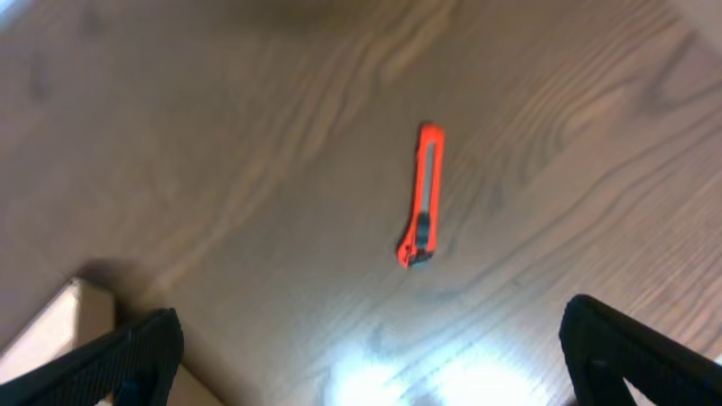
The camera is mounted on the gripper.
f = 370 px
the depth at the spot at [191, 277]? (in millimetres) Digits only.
396
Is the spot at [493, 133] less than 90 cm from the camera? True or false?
True.
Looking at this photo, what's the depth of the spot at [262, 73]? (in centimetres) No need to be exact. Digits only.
39
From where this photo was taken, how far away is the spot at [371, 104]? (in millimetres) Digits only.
390
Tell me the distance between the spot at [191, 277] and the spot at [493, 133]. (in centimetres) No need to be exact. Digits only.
36
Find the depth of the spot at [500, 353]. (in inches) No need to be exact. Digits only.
15
